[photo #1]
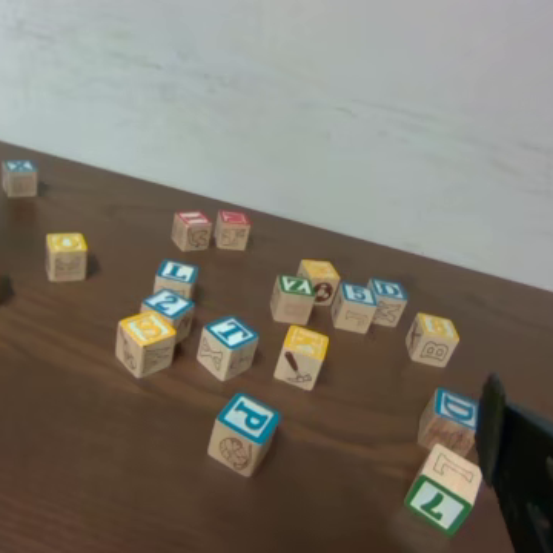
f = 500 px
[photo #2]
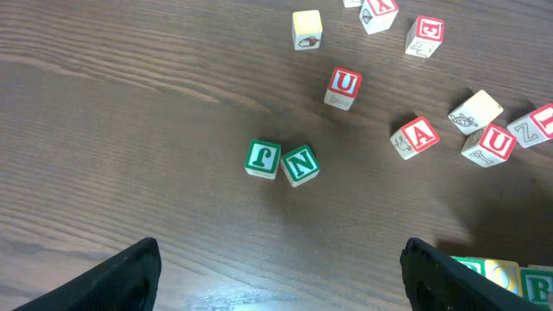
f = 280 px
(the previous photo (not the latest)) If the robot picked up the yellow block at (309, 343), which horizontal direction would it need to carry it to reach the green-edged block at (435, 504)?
right

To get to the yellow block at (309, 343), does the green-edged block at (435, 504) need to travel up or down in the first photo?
up

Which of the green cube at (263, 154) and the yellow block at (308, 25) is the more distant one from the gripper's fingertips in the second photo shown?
the yellow block

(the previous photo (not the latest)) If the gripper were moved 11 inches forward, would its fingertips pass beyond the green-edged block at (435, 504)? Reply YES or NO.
YES

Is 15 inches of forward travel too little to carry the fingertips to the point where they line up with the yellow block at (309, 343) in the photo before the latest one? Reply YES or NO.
NO

